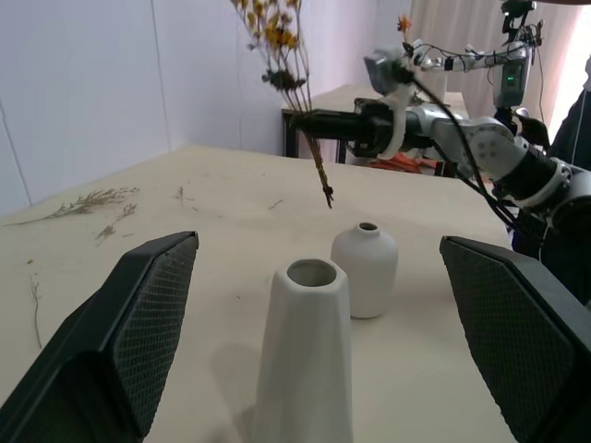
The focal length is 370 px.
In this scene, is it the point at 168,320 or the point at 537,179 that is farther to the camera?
the point at 537,179

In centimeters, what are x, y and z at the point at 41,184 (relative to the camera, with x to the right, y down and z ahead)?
(-40.7, -6.3, 58.0)

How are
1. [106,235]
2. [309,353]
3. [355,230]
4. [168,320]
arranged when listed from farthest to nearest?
[106,235] → [355,230] → [309,353] → [168,320]

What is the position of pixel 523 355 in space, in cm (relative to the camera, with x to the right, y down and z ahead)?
(4.3, 2.5, 6.8)

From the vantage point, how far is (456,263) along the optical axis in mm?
96

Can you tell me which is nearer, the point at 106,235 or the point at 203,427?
the point at 203,427

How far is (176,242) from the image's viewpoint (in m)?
0.092

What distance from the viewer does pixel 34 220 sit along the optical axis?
1.748ft

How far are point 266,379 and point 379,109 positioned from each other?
29.4 cm

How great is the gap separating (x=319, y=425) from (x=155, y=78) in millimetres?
769

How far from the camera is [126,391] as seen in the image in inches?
2.46

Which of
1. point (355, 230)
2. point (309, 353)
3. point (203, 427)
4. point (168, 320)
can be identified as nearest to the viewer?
point (168, 320)

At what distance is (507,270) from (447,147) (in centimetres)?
36.5

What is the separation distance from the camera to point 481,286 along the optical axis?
0.083 metres

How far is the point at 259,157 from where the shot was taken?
34.02 inches

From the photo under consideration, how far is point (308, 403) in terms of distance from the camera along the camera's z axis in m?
0.203

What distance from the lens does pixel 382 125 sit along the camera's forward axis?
1.256ft

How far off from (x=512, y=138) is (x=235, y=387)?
1.173 ft

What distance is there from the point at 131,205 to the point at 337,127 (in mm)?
376

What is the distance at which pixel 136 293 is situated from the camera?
67mm

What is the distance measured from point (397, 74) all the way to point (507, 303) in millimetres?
347

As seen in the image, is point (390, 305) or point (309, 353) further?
point (390, 305)

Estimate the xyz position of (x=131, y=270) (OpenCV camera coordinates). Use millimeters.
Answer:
(-33, 10, 73)
